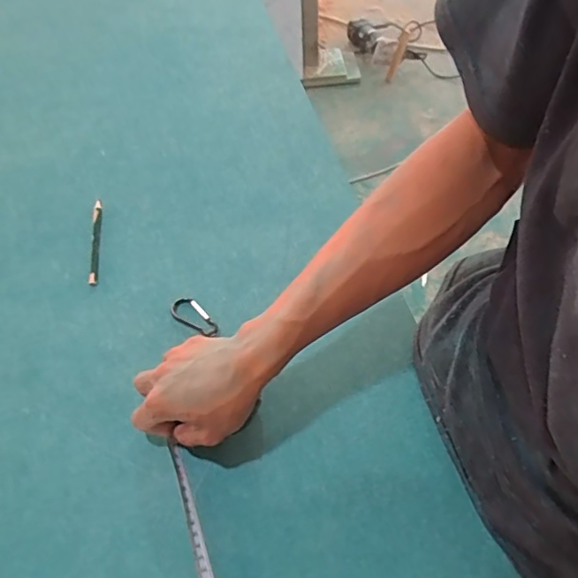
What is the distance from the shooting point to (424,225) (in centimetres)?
39.4

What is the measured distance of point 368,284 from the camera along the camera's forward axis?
1.346 feet

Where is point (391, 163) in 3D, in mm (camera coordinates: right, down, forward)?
(319, -388, 1628)

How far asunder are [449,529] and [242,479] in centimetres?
19.8

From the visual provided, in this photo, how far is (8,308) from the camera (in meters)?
0.55

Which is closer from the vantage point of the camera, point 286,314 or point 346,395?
point 286,314

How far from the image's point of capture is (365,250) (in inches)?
15.83

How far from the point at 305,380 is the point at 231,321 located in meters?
0.10

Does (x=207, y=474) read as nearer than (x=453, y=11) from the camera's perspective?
No

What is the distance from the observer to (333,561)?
471mm

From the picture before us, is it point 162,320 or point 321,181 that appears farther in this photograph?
point 321,181

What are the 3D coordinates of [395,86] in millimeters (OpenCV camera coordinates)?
(361, -687, 1778)

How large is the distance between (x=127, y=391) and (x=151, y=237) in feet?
0.58

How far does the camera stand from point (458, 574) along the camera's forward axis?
473 millimetres

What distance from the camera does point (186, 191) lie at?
623mm

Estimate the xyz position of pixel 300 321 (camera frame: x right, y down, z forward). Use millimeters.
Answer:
(9, 25, 407)

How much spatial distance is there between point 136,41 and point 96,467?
549 millimetres

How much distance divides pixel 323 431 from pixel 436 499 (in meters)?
0.12

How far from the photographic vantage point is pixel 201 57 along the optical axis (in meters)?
0.71

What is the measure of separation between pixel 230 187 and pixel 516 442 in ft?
1.34

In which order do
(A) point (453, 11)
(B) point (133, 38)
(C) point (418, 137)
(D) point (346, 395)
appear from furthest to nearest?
1. (C) point (418, 137)
2. (B) point (133, 38)
3. (D) point (346, 395)
4. (A) point (453, 11)

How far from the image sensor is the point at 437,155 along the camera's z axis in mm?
393

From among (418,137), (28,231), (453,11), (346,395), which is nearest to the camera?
(453,11)
